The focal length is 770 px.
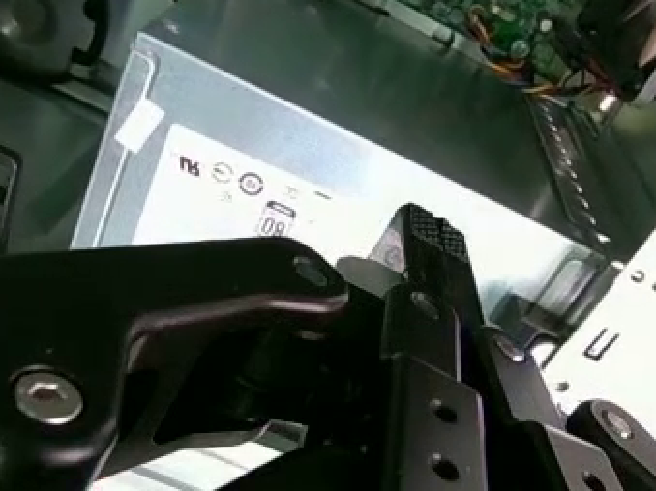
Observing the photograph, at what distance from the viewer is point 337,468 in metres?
0.088

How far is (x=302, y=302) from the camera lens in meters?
0.107

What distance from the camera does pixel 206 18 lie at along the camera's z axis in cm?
22.5

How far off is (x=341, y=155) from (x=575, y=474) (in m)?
0.130

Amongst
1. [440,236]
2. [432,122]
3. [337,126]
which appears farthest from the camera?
[432,122]

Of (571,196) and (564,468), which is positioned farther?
(571,196)

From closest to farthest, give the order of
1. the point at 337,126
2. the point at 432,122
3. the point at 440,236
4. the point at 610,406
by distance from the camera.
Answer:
the point at 610,406, the point at 440,236, the point at 337,126, the point at 432,122

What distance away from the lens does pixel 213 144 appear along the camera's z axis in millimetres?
209

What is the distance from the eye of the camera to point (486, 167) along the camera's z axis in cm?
22.7

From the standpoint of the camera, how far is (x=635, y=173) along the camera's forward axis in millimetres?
252

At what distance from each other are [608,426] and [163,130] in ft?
0.462

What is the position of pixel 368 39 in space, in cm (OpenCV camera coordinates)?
(1.5, -7.4, 28.4)

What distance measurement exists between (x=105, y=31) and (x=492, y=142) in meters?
0.191

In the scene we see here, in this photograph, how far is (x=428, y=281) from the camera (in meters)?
0.137

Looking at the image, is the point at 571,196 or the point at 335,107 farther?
the point at 571,196

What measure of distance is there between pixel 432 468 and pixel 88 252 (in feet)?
0.162

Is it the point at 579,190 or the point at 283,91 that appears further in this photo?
the point at 579,190

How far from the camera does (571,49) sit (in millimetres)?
240

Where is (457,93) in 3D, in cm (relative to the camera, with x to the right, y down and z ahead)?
(4.7, -5.4, 27.6)

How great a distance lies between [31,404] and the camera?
0.232ft

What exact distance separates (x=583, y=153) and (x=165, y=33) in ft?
0.529

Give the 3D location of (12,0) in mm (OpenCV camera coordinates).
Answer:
(-136, -106, 348)

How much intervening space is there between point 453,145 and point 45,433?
0.180m
